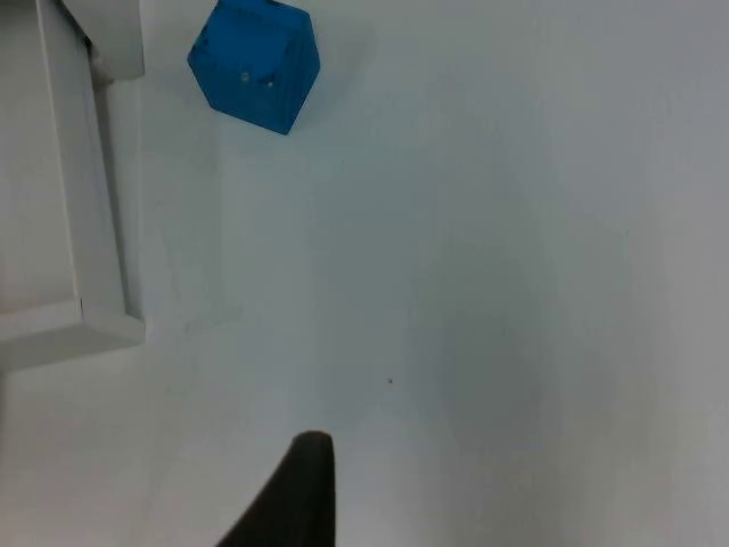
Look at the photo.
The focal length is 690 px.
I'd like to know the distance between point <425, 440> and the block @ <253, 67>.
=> 206 mm
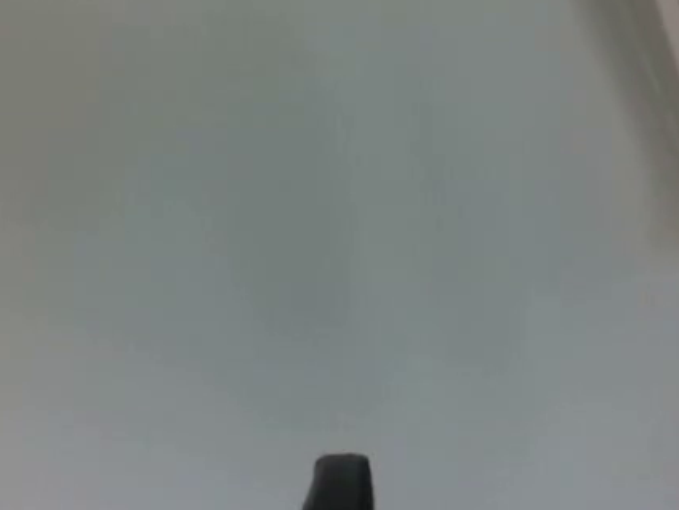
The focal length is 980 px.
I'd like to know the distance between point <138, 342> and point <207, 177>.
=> 58 mm
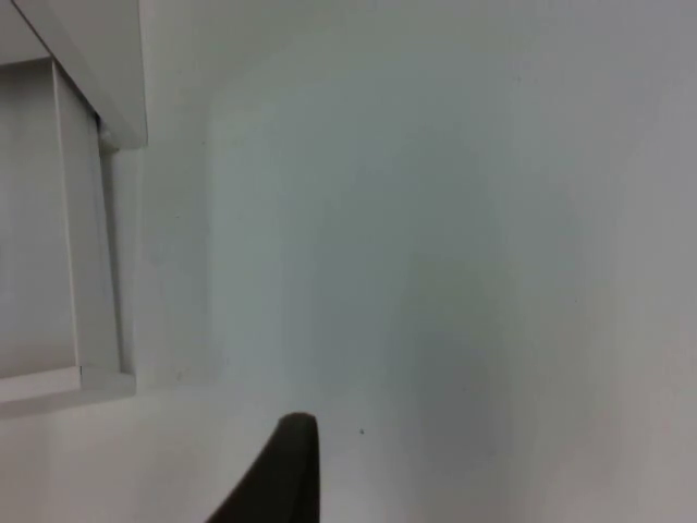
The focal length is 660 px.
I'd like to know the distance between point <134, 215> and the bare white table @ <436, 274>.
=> 195 mm
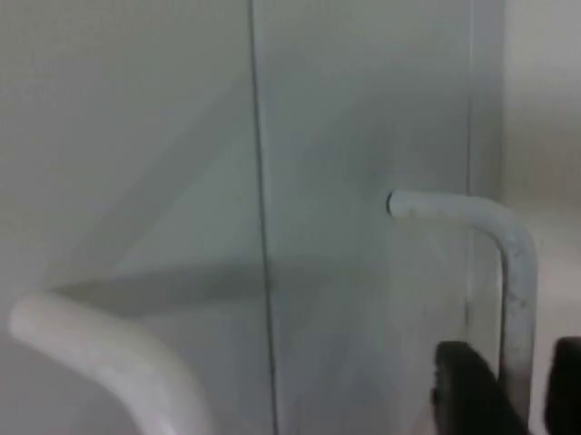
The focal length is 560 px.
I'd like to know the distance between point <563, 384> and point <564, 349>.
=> 7 mm
